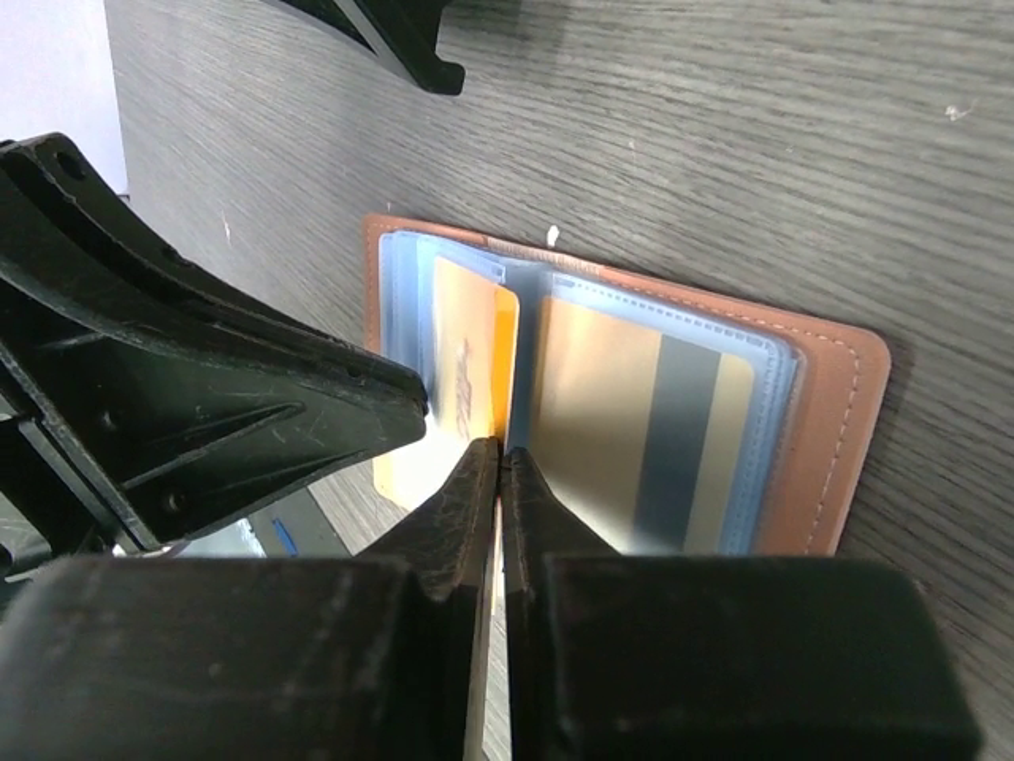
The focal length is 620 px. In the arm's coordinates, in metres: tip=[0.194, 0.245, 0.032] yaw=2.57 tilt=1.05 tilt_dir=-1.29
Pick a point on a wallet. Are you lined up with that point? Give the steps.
Wallet: pixel (699, 420)
Going straight down, the gripper lands at: (539, 443)
Offset right in the image: about 0.045 m
Offset up in the image: about 0.018 m
Image right, in the arm's axes = (cos(yaw), sin(yaw)) = (cos(2.57), sin(2.57)) = (-0.841, 0.541)
Image up, in the arm's axes = (-sin(yaw), cos(yaw)) = (-0.541, -0.841)
Move = offset right * image right + offset up * image up = 0.045 * (-0.841, 0.541) + 0.018 * (-0.541, -0.841) = (-0.048, 0.009) m
Goal = tip + move = (0.194, 0.245) + (-0.048, 0.009) = (0.146, 0.254) m
Length of the move = sqrt((-0.048)^2 + 0.009^2) = 0.049 m
Lined up (within 0.02 m)? 0.049 >= 0.02, so no
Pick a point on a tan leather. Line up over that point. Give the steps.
Tan leather: pixel (846, 360)
Going straight down, the gripper lands at: (539, 443)
Offset right in the image: about 0.069 m
Offset up in the image: about 0.035 m
Image right, in the arm's axes = (cos(yaw), sin(yaw)) = (cos(2.57), sin(2.57)) = (-0.841, 0.541)
Image up, in the arm's axes = (-sin(yaw), cos(yaw)) = (-0.541, -0.841)
Move = offset right * image right + offset up * image up = 0.069 * (-0.841, 0.541) + 0.035 * (-0.541, -0.841) = (-0.077, 0.008) m
Goal = tip + move = (0.194, 0.245) + (-0.077, 0.008) = (0.117, 0.253) m
Length of the move = sqrt((-0.077)^2 + 0.008^2) = 0.077 m
Lined up already (within 0.02 m)? 0.077 >= 0.02, so no
